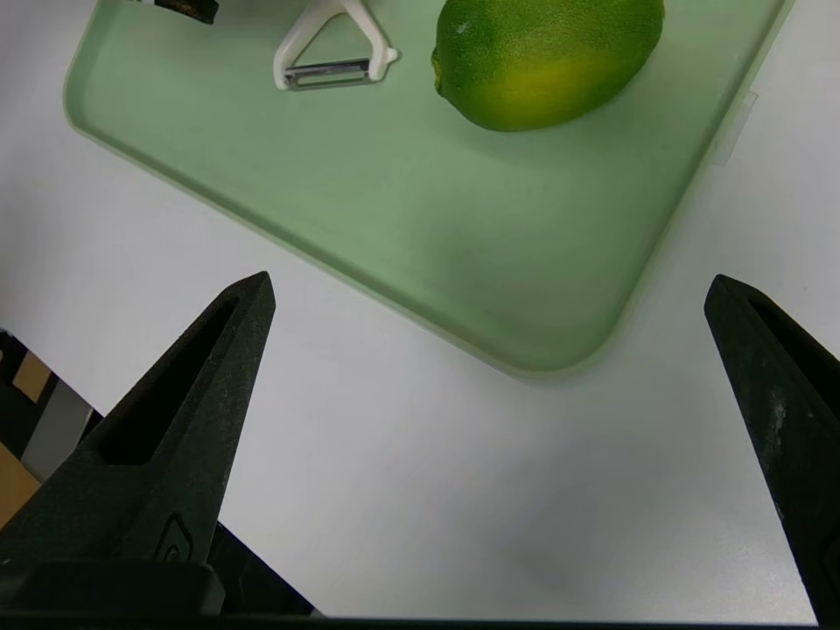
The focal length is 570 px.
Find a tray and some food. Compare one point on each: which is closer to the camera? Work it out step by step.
Tray: pixel (490, 228), depth ≈ 25.2 cm
Food: pixel (536, 59), depth ≈ 19.4 cm
Comparison: 19.4 < 25.2
Closer: food
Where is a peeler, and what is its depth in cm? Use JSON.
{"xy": [358, 71], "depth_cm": 28.6}
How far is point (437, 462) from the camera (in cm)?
25.0
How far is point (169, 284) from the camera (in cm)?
32.5
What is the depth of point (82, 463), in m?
0.07
